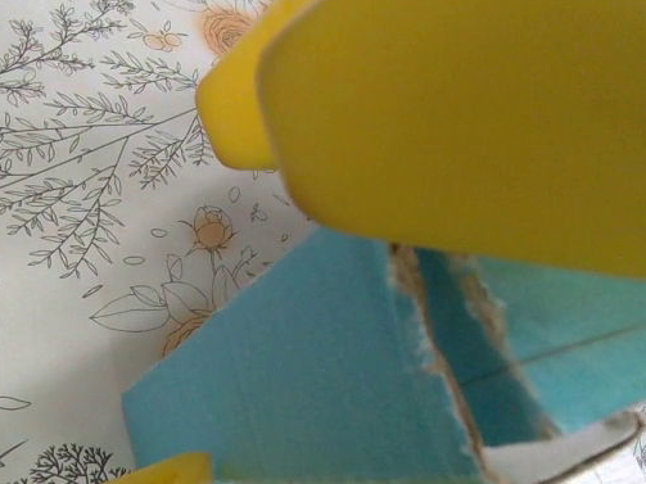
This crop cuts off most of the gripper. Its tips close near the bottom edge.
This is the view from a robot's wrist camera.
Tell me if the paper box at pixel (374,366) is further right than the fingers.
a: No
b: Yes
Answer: b
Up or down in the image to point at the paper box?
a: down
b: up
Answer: b
